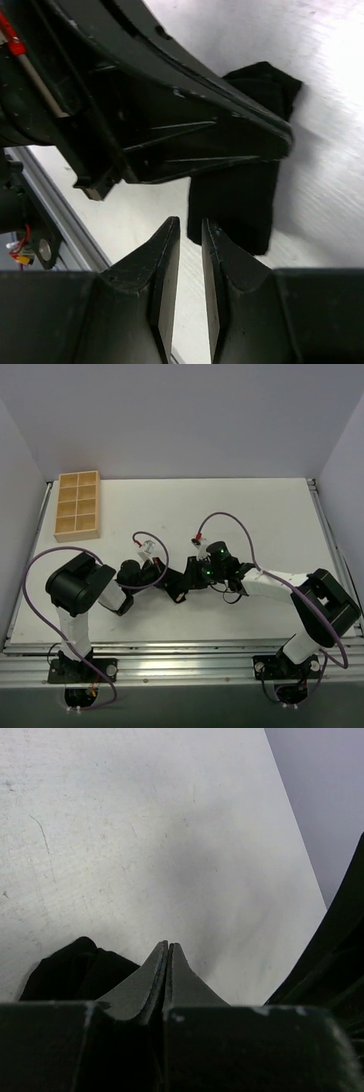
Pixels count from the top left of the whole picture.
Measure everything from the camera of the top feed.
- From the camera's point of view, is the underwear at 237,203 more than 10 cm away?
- yep
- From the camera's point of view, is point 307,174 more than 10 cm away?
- yep
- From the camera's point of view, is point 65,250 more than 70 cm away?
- nope
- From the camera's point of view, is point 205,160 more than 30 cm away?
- nope
